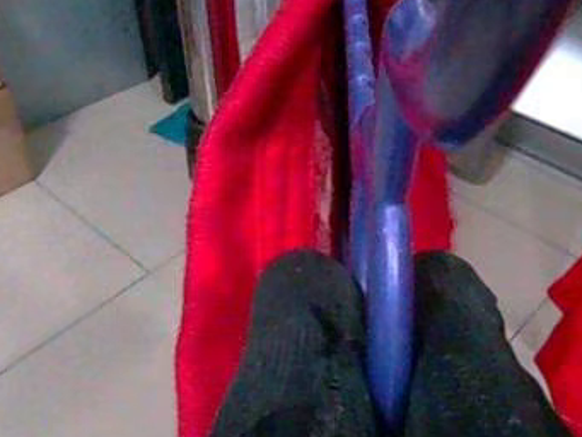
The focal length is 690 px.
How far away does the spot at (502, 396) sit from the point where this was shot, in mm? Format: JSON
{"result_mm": 64}
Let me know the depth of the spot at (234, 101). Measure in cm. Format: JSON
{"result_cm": 12.9}
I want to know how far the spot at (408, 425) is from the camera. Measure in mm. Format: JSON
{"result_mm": 65}
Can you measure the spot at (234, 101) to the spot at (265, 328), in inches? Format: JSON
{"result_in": 2.6}
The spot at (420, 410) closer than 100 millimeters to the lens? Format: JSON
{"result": true}
